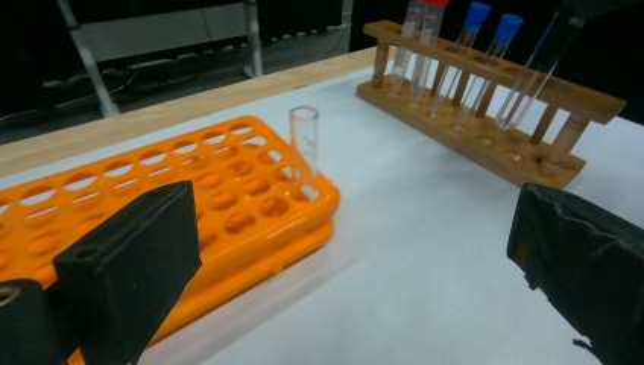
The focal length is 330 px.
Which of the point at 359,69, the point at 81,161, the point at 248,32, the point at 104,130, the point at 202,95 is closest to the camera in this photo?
the point at 81,161

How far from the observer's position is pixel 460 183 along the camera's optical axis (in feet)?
0.972

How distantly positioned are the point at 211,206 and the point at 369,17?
1.358 metres

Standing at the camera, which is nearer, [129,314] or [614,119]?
[129,314]

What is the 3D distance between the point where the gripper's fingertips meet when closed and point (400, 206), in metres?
0.168

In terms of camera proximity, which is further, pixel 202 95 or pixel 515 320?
pixel 202 95

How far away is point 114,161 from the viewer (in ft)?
0.734

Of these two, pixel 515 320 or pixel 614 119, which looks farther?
pixel 614 119

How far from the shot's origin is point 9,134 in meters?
1.391

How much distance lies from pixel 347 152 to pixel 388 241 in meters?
0.111

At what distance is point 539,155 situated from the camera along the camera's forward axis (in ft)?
1.001

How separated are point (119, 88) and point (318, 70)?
1581mm

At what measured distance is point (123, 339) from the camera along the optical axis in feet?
0.200

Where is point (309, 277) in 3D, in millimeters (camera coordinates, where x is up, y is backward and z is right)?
(-62, -218, -9)

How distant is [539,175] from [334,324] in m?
0.221

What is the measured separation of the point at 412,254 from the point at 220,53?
7.120 feet

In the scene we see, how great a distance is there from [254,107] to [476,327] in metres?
0.308

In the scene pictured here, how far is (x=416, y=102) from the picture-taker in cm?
36.9

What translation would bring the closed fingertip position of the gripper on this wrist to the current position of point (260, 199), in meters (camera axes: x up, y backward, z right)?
(-0.003, -0.088, -0.047)

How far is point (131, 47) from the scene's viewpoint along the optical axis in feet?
4.705

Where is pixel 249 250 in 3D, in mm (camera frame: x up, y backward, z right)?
(-37, -181, -40)

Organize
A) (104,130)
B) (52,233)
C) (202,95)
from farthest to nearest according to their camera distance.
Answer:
(202,95) → (104,130) → (52,233)

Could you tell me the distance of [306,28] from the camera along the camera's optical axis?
7.793 feet

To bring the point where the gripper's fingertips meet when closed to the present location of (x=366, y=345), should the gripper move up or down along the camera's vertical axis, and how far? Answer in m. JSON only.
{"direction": "down", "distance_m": 0.085}

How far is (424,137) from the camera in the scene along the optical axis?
0.349 meters

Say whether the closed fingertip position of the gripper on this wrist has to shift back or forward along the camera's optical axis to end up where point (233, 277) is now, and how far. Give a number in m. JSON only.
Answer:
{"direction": "forward", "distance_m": 0.076}

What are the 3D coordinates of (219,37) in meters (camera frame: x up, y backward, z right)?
(0.728, -1.639, -0.512)
